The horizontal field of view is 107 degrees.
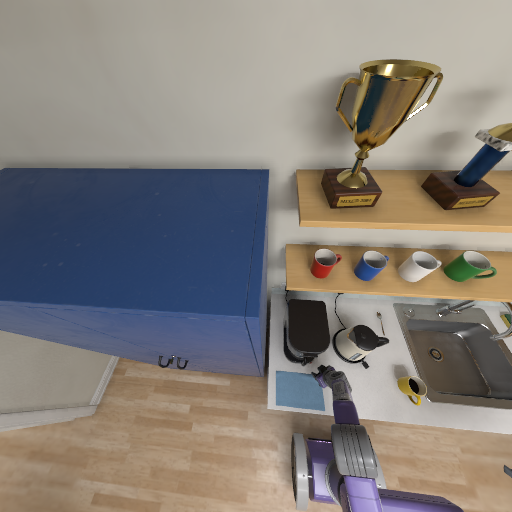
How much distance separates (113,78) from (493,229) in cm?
90.8

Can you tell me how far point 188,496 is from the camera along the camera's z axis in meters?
1.366

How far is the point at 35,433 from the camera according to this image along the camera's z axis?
1.602 metres

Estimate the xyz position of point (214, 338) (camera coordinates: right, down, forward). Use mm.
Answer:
(-104, 206, 468)

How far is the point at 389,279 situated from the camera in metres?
0.722

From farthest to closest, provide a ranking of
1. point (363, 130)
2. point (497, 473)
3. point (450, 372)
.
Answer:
point (497, 473), point (450, 372), point (363, 130)

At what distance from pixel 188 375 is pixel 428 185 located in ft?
7.122

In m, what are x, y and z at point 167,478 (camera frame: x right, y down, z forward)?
(-0.671, 1.688, 1.422)

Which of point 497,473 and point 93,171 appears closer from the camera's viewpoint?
point 93,171

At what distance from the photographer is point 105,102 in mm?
461

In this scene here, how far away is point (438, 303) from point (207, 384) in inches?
76.30

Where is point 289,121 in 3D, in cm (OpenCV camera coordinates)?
(8.3, -33.3, 46.3)

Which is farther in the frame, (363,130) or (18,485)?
(18,485)

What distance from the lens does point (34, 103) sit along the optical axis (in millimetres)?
475

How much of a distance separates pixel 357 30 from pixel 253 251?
446 mm

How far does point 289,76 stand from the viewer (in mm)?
397

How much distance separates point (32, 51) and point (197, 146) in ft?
1.174

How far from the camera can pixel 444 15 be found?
320 mm

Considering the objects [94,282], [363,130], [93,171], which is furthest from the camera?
[93,171]

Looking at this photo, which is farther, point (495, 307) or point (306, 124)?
point (495, 307)

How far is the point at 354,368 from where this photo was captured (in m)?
1.014

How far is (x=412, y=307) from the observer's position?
1190 mm

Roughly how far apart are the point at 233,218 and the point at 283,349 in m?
0.906
